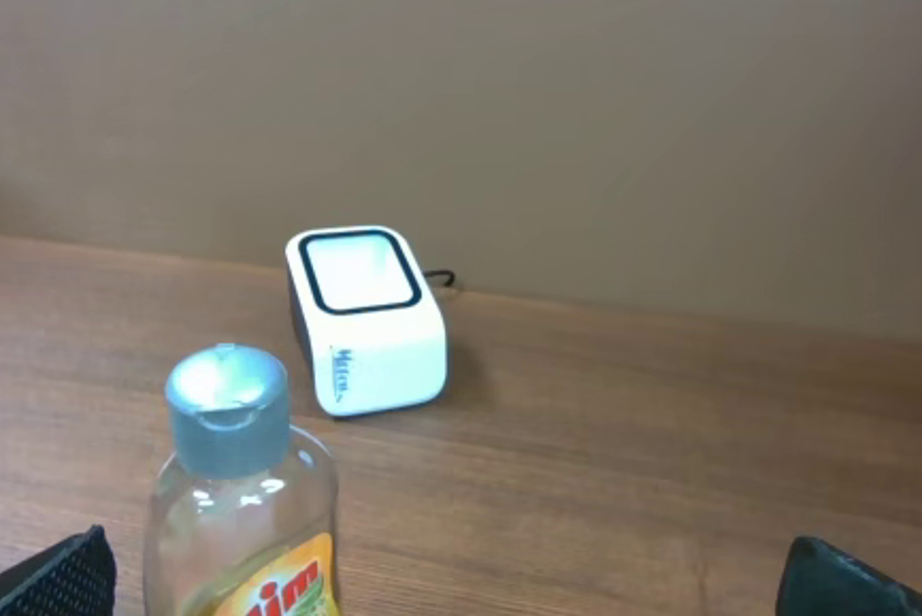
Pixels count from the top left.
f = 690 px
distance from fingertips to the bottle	114 mm
